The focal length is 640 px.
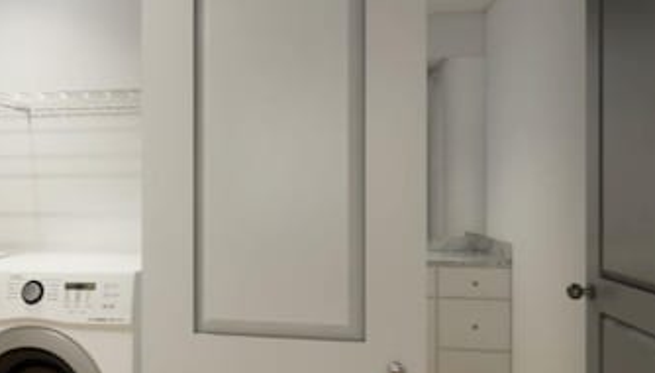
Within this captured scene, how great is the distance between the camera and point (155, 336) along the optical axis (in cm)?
159

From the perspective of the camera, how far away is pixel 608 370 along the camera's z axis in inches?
85.0

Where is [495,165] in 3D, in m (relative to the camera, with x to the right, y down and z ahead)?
(1.06, -0.14, 4.46)

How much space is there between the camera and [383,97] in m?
1.55

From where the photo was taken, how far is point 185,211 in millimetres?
1580

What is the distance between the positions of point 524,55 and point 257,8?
256 centimetres

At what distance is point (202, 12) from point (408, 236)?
743 mm

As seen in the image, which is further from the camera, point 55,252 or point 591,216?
point 55,252

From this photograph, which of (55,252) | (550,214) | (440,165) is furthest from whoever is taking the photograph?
(440,165)

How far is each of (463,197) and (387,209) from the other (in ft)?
10.8

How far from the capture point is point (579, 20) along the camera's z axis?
2941 mm

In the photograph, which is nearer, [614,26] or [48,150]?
[614,26]

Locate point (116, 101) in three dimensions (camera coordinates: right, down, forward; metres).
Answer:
(-0.94, -0.38, 2.74)

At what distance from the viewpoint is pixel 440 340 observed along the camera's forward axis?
4106 millimetres

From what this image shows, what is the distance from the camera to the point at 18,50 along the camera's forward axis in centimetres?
283

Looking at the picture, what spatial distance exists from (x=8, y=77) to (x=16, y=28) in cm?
23

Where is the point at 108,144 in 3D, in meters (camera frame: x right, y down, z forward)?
(-0.99, -0.19, 2.80)

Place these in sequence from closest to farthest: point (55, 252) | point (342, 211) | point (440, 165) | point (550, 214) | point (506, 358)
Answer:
point (342, 211) < point (55, 252) < point (550, 214) < point (506, 358) < point (440, 165)

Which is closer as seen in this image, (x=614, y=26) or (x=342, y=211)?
(x=342, y=211)

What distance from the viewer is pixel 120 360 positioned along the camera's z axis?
2.12m

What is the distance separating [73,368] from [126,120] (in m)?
1.15

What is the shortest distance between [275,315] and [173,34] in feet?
2.44

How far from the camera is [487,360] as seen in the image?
4.08m
